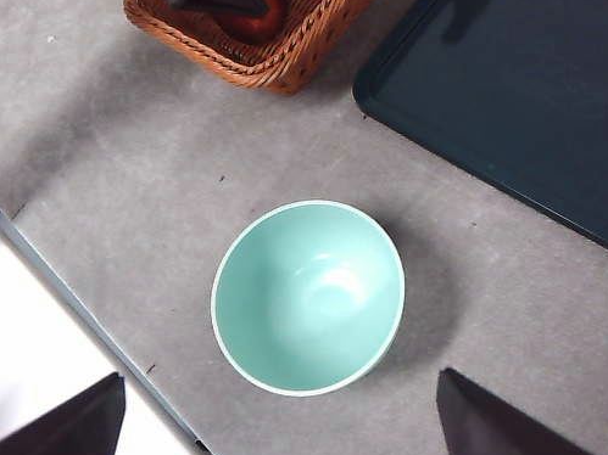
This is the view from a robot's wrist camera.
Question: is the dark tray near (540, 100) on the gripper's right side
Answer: yep

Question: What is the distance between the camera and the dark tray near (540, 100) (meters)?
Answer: 0.361

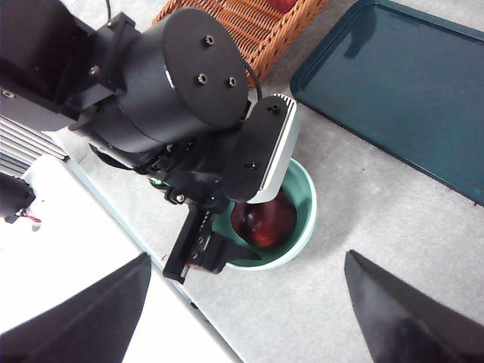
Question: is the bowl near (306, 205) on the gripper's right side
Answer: yep

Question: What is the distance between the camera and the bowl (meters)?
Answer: 0.315

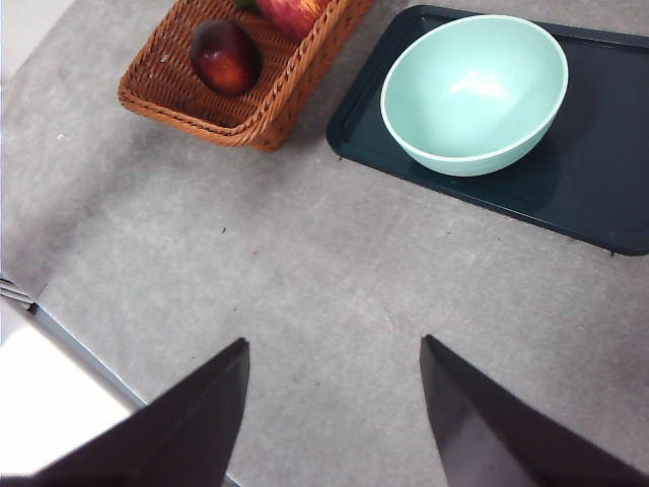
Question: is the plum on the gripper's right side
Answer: nope

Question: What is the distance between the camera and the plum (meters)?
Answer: 0.411

